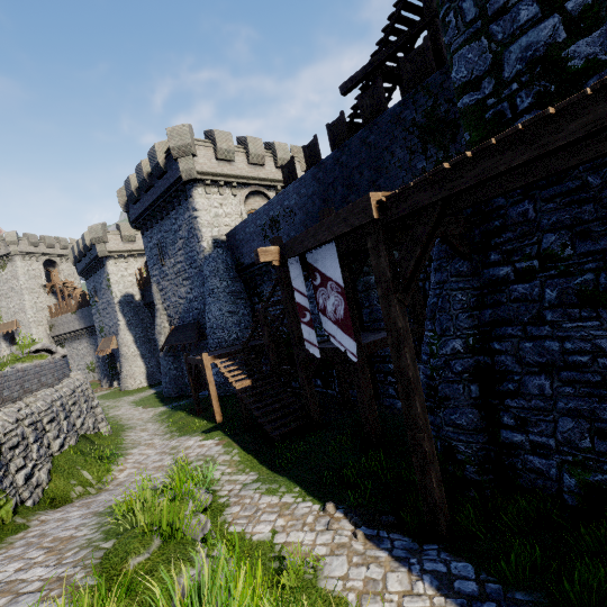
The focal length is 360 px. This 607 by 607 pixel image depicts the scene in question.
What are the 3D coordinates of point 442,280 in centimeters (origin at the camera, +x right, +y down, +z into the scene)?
(294, -49, 767)

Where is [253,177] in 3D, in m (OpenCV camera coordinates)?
(-3.51, -8.86, 25.29)

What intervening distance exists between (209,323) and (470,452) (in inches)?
703

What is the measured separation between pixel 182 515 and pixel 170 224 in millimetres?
23457

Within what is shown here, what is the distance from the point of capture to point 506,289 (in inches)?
268

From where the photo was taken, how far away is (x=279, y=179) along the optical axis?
26.9 metres

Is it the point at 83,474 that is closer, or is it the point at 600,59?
the point at 600,59

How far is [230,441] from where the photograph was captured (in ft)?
43.3

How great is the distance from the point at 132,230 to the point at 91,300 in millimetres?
11573

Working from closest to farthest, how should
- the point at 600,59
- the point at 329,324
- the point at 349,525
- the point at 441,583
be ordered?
1. the point at 441,583
2. the point at 600,59
3. the point at 349,525
4. the point at 329,324

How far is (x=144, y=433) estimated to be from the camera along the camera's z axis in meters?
18.0

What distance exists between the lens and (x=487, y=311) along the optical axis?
7.05 m

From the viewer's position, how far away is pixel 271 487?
29.5 feet

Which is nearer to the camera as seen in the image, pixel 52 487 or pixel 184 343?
pixel 52 487

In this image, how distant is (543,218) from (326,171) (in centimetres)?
966

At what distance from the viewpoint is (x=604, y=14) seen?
213 inches

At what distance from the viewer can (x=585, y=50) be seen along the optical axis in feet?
18.6

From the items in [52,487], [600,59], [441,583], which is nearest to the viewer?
[441,583]

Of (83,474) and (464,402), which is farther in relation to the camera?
(83,474)

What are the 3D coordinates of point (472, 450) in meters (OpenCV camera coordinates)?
(3.36, 2.92, 7.15)

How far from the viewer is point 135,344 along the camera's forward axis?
37.2 m

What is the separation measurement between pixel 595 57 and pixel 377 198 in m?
3.81

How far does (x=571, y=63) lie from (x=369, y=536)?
343 inches
